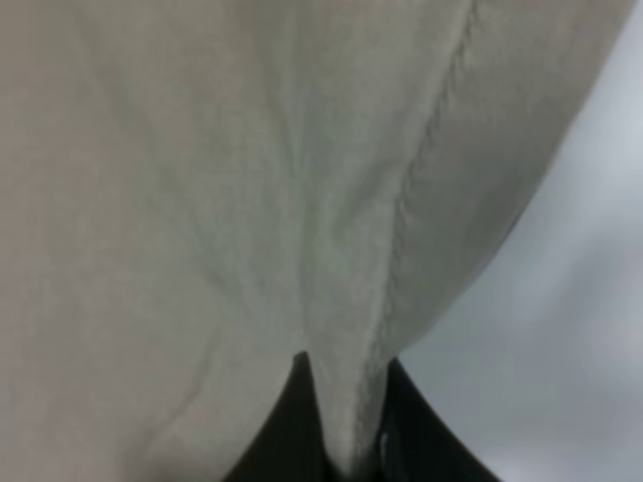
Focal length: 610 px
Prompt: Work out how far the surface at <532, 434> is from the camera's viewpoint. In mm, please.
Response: 294 mm from the camera.

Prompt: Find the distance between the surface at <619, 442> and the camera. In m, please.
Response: Depth: 0.311 m.

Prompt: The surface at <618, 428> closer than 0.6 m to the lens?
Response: Yes.

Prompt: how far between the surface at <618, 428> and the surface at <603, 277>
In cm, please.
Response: 8.4 cm

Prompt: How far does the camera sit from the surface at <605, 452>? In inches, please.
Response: Its depth is about 12.2 in.

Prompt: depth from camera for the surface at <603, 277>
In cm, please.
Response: About 28.1 cm from the camera.

